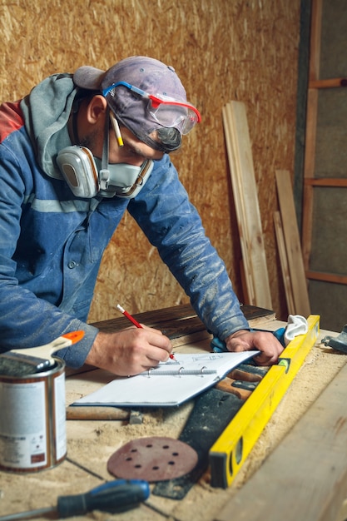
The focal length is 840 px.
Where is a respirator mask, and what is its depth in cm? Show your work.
Location: (101, 171)
Edges: (57, 161), (146, 181)
Span in the image = √((146 − 57)² + (181 − 161)²) = 91 px
Physical span ≈ 15.6 cm
Distance from the camera = focal length × physical span / span in the image = 840 × 15.6 / 91 = 144.0 cm
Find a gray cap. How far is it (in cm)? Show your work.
Location: (132, 101)
Edges: (81, 66), (180, 134)
Span in the image = √((180 − 81)² + (134 − 66)²) = 120 px
Physical span ≈ 19.9 cm
Distance from the camera = focal length × physical span / span in the image = 840 × 19.9 / 120 = 139.3 cm
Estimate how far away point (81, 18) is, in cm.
213.2
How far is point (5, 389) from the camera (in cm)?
107.7
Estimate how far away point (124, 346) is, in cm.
134.5
